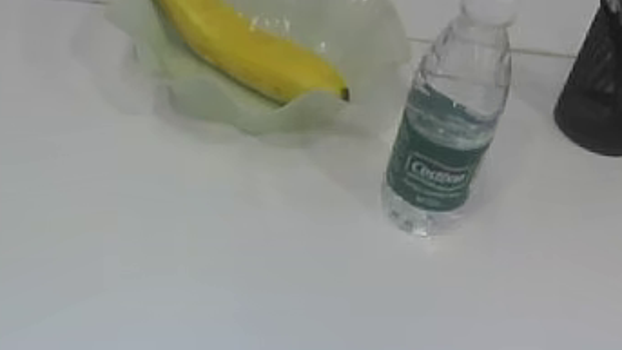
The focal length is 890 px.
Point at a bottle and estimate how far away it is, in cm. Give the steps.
Location: (456, 98)
Edge pixels: (412, 88), (499, 115)
Size in pixels = √((499 − 412)² + (115 − 88)²) = 91 px
Actual size ≈ 5.5 cm
Depth = focal length × actual size / size in pixels = 890 × 5.5 / 91 = 53.8 cm
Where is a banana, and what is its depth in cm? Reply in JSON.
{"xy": [280, 68], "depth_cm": 63.9}
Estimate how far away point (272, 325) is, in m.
0.527
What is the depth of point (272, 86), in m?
0.645
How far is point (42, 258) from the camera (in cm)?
52.8
